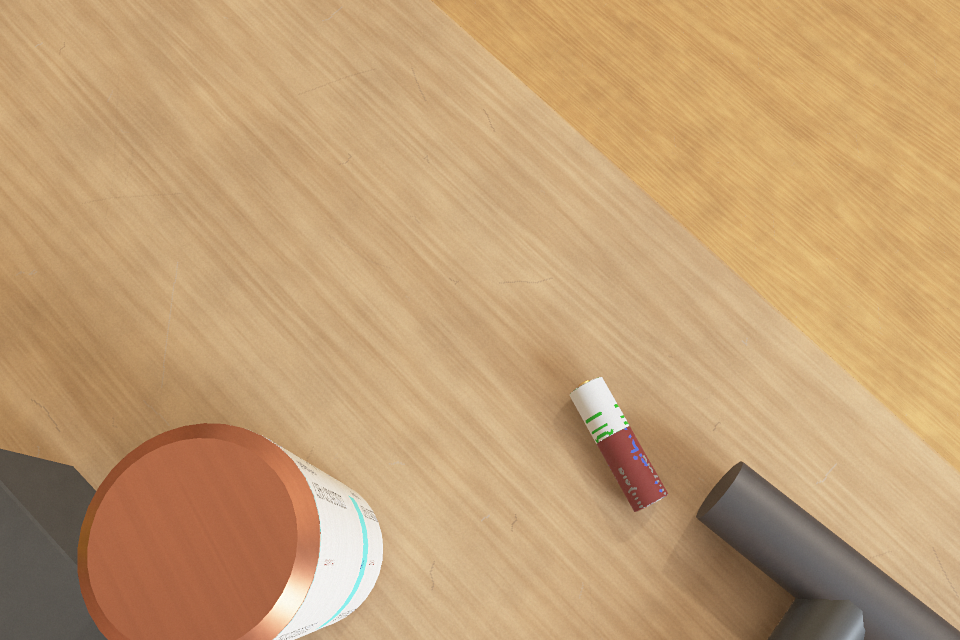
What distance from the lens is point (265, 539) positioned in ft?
0.58

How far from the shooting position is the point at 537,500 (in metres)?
0.31

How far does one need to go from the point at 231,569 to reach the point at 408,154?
0.712 feet

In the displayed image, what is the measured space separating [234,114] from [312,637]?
218 mm

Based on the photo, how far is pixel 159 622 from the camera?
0.564ft

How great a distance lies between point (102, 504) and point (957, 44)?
161.6cm

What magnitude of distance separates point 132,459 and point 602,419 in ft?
0.57

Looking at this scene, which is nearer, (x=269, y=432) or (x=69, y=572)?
(x=69, y=572)

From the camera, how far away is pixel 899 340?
4.151 ft

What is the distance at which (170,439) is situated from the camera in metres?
0.18

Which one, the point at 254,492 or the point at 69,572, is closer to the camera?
the point at 254,492

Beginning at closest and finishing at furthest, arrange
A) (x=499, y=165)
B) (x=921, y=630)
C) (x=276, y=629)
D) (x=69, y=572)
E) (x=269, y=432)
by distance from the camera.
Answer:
(x=276, y=629)
(x=69, y=572)
(x=921, y=630)
(x=269, y=432)
(x=499, y=165)

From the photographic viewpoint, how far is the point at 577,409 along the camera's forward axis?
12.35 inches

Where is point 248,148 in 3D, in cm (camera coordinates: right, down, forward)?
(-9.9, -7.4, 35.2)

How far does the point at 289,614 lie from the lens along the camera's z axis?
0.576ft

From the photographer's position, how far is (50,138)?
354mm

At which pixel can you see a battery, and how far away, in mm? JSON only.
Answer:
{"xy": [618, 444], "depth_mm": 303}

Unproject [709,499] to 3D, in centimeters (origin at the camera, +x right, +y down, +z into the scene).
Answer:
(8.4, 6.6, 30.2)
